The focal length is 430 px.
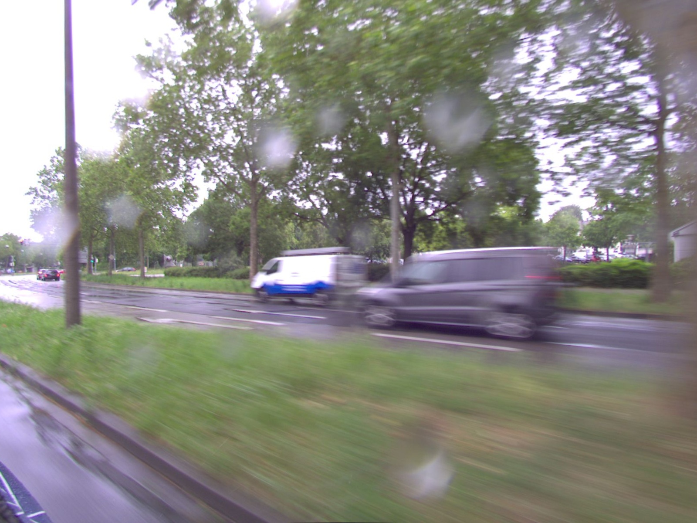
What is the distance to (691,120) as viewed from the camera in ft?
9.83

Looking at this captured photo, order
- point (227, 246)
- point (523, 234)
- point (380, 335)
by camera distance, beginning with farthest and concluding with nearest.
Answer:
point (227, 246) > point (523, 234) > point (380, 335)

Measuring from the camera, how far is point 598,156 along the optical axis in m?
17.7

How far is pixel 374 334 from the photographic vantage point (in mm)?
15669

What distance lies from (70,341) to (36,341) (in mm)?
810

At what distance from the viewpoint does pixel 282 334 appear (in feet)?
57.5

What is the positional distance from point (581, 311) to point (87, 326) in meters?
9.47

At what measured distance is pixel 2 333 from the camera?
8615 millimetres

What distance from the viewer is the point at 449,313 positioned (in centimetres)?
915

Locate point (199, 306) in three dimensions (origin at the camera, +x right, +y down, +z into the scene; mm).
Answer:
(-6024, 1759, 17550)

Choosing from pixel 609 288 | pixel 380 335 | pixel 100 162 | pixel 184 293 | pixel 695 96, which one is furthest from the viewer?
pixel 100 162

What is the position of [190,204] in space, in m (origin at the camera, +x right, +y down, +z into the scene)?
(-16.91, -5.95, 46.23)

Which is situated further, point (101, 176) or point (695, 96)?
point (101, 176)

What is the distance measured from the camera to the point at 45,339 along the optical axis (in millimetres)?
7850

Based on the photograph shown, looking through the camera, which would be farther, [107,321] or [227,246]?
[227,246]

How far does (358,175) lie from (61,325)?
19405mm

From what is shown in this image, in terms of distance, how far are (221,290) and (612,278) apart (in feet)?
78.0

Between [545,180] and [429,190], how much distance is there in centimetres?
1400

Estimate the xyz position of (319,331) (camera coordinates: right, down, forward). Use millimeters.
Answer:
(-1071, 2554, 16316)

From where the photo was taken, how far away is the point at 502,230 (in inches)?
916

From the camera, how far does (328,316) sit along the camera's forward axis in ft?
43.7

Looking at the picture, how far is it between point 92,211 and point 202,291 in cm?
2157

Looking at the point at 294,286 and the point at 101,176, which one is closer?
the point at 294,286
